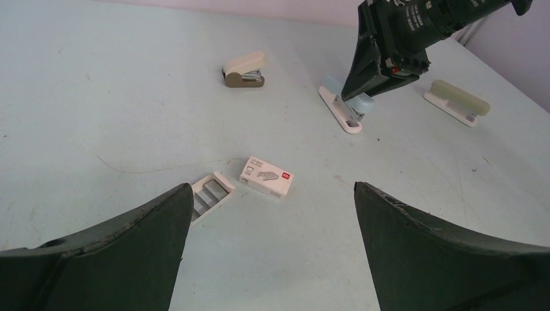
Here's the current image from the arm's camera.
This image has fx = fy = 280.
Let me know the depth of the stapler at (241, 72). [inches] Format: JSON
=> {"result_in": 16.2}
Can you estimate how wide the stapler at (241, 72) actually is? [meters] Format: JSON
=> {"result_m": 0.055}
